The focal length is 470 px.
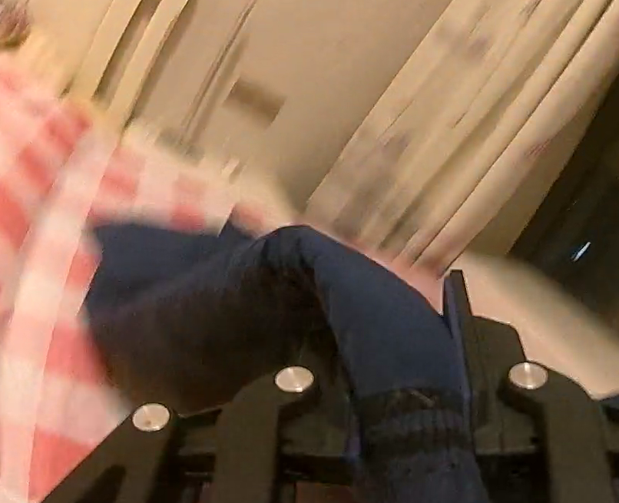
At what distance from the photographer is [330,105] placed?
1.47 metres

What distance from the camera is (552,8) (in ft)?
3.10

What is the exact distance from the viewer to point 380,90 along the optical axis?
1486 millimetres

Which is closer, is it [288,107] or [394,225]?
[394,225]

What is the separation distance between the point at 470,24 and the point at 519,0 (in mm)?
160

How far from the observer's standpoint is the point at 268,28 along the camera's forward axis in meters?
1.29

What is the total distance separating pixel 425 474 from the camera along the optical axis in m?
0.07

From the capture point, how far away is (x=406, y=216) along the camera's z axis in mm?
1171

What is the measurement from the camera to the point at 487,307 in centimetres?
90.5

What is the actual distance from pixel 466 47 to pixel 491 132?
0.39 meters

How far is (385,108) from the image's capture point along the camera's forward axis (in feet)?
4.16

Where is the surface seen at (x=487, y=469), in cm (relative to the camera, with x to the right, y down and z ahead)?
(2.6, 3.7, 6.8)

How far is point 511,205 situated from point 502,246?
13.3 centimetres

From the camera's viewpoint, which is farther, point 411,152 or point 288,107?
point 288,107

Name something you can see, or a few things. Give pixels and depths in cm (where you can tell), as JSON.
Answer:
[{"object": "ribbed cuff", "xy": [415, 431], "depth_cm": 7.4}, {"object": "navy padded jacket", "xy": [230, 303]}]

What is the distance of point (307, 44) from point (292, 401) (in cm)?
142.4

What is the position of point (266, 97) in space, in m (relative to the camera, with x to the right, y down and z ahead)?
(-0.141, -0.463, 1.405)

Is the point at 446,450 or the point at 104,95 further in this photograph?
the point at 104,95
